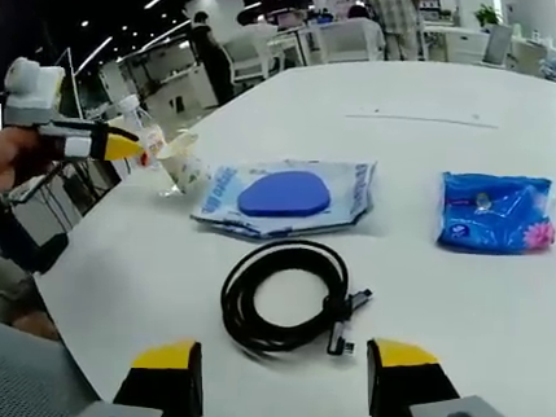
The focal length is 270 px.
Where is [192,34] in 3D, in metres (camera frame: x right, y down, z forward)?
(-1.101, -2.272, 2.915)

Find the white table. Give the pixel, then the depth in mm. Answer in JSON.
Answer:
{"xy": [486, 104], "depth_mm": 420}

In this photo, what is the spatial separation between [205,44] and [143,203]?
333.7cm

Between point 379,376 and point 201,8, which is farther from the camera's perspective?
point 201,8

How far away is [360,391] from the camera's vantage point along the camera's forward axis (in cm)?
13.9

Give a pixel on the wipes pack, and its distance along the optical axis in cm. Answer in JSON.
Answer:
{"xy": [285, 197], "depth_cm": 30.4}

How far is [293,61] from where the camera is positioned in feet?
10.351

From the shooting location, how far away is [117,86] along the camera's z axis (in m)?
4.598

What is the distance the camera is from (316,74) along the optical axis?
2.823 ft

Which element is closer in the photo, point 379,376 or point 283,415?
point 379,376

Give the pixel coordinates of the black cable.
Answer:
(285, 298)

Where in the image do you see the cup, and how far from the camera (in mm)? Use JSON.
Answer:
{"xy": [179, 166], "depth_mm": 346}

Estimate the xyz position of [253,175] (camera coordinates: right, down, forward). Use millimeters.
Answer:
(-33, -44, 362)

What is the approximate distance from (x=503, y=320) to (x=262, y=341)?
0.181 m

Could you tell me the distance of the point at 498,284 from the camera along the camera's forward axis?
0.527 ft

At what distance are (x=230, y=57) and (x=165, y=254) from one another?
3.033 m

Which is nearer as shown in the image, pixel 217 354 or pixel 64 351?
pixel 217 354

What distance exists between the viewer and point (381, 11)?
180.0 cm

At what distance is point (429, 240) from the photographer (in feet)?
0.718

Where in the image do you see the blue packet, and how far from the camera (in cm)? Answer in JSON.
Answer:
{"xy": [495, 210], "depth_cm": 19.3}

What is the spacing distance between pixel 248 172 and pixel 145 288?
19.8cm

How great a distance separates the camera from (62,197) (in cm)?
124.1
